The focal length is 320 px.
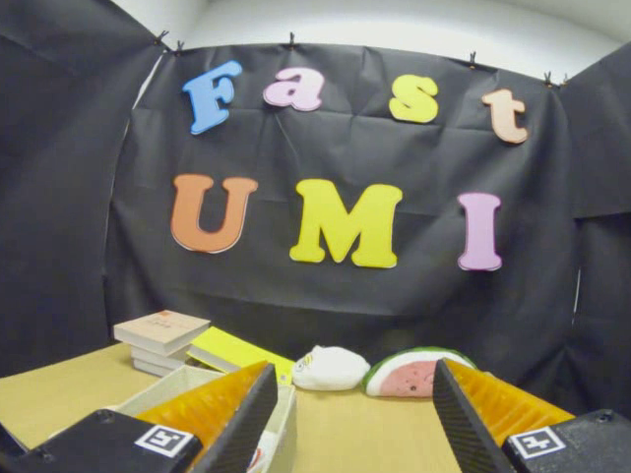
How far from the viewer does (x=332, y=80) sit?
1.160 metres

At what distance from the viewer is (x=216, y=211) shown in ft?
3.608

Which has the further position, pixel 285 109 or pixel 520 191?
pixel 285 109

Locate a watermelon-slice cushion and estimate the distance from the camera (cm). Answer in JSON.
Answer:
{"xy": [410, 373], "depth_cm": 66.5}

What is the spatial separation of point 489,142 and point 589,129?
475 mm

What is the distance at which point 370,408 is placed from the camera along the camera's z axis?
0.600 m

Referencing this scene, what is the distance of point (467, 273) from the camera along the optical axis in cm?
99.6

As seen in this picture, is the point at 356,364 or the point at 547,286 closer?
the point at 356,364

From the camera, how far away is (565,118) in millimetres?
983

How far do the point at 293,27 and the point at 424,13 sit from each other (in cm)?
71.9

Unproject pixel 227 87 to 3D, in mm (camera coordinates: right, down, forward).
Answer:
(-401, -728, 1186)

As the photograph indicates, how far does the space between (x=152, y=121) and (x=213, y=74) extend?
1.199 ft

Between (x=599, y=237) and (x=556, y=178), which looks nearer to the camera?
(x=599, y=237)

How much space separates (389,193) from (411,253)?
25.0 centimetres

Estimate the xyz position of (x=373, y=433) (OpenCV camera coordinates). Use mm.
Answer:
(94, 434, 487)

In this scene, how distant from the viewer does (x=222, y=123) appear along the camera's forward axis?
115.7cm

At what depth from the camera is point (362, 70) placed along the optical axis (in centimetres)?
114.8

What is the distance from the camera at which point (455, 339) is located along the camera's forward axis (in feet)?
3.202
